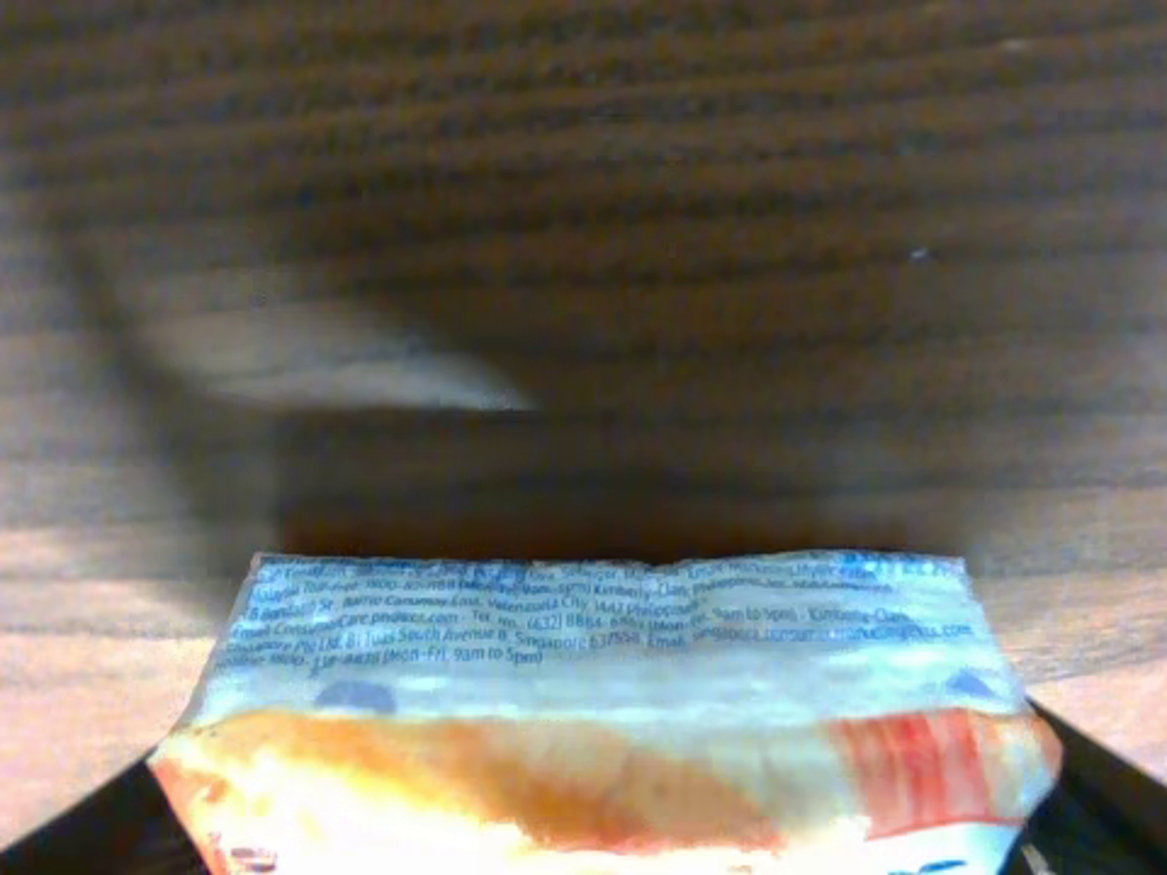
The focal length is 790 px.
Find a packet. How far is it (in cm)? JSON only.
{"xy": [745, 715], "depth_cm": 6.6}
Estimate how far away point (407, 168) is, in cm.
6.1
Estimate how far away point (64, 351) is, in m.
0.07
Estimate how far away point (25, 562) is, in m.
0.09
